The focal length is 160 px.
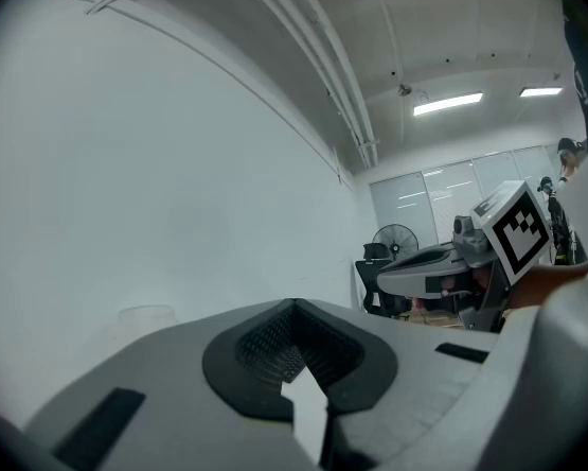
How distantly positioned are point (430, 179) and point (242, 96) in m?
3.333

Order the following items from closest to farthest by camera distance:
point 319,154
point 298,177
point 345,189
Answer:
point 298,177 → point 319,154 → point 345,189

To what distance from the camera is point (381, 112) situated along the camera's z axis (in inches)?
91.50

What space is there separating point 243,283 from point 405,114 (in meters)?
3.741

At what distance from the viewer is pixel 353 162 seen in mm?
3146

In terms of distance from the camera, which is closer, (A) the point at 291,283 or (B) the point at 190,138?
(B) the point at 190,138

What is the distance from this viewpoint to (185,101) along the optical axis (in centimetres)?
40.6

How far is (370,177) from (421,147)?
122.5cm

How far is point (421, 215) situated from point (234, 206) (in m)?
3.217

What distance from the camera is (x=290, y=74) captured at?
140.0 cm

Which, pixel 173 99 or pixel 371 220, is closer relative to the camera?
pixel 173 99

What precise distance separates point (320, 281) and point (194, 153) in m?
1.020

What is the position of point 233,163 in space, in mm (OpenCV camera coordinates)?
(-248, -291, 591)

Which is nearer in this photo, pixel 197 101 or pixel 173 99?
pixel 173 99

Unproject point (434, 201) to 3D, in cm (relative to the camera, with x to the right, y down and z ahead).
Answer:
(258.9, -58.1, 233.7)

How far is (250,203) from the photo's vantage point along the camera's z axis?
649mm

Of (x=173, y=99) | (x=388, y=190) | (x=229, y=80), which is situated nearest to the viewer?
(x=173, y=99)

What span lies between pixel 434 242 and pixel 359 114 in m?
2.504

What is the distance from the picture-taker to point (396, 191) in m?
2.724

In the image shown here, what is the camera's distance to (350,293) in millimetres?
1666

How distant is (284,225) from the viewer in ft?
2.730

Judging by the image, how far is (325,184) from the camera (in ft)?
5.038

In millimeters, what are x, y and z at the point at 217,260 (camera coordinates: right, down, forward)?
(-246, 83, 488)
